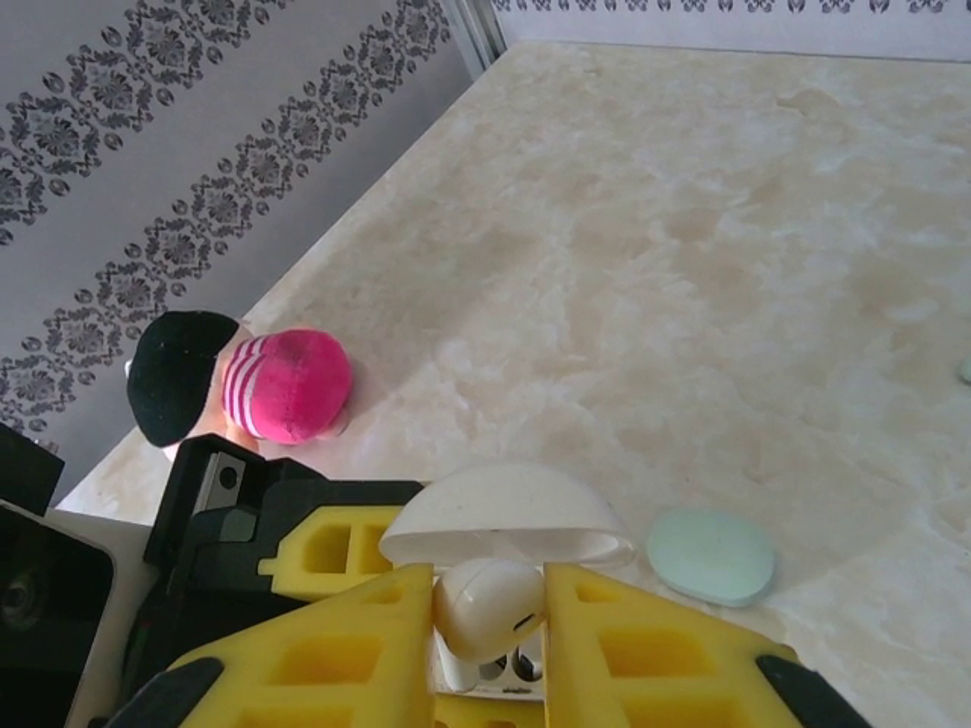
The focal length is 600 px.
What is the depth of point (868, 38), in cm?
45.4
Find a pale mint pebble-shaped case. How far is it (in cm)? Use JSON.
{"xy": [709, 554], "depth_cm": 28.4}
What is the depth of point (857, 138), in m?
0.421
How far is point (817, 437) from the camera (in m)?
0.319
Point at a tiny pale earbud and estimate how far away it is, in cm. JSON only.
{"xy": [487, 599], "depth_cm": 8.6}
